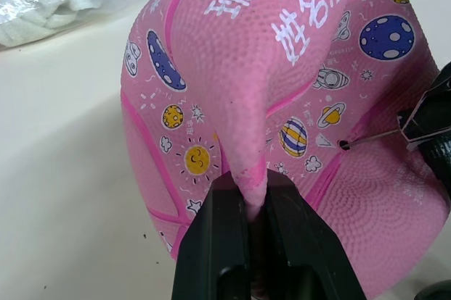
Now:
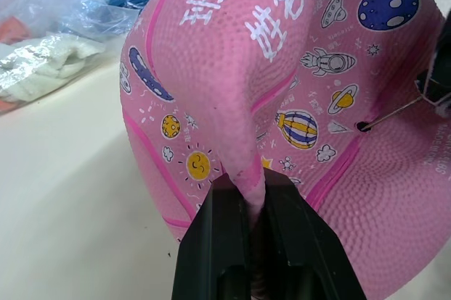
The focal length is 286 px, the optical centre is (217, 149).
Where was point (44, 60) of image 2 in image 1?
[32, 6]
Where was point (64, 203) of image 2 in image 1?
[40, 165]
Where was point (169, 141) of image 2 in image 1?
[169, 132]
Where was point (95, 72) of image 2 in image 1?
[86, 29]
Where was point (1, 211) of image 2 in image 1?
out of view
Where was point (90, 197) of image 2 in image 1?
[69, 163]
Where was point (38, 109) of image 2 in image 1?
[19, 57]
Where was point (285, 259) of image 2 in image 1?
on the gripper
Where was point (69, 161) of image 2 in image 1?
[49, 121]
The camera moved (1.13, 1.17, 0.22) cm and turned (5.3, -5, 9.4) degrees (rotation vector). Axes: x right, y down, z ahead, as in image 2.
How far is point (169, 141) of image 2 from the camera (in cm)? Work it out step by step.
In image 1: (169, 132)
Lens distortion: small
Corrected for the turn = (169, 132) rotated by (-5.3, 5, -9.4) degrees = (194, 164)
Disparity in x = 194 - 169 = 25 px
Pixels from centre = 194 - 217 = -23 px
Depth = (focal length × move right - pixels from centre × move ahead) / disparity = (286 × 1.13 - (-23) × 0.22) / 25 = (323.18 - (-5.06)) / 25 = 328.24 / 25 = 13.1 cm
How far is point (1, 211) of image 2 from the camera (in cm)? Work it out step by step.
In image 1: out of view, so can't triangulate
Depth by eye ≈ 27.3 cm
